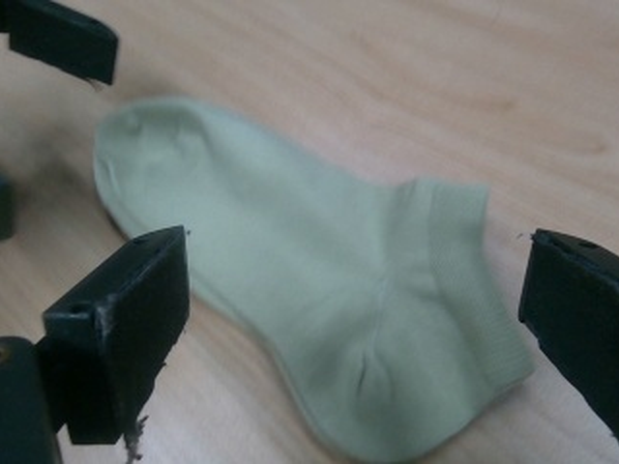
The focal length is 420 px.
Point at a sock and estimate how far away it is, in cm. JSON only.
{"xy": [337, 261], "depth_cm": 16.7}
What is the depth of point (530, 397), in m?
0.134
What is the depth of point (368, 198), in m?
0.177
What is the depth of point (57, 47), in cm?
16.8
